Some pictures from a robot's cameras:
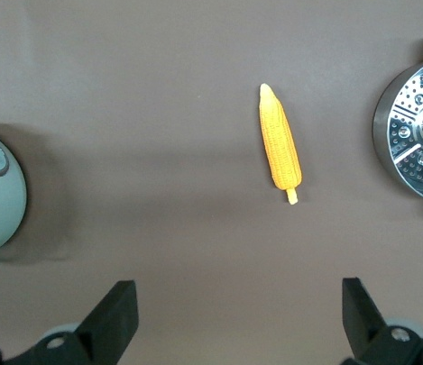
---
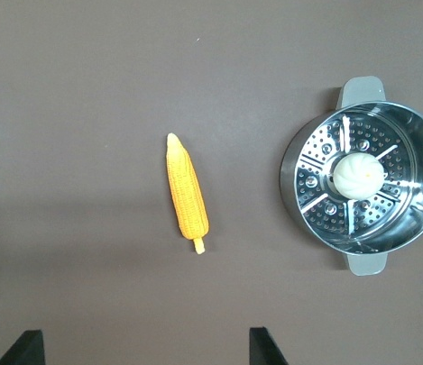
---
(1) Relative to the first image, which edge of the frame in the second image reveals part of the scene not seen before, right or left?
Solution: Right.
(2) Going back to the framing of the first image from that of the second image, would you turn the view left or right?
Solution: Left.
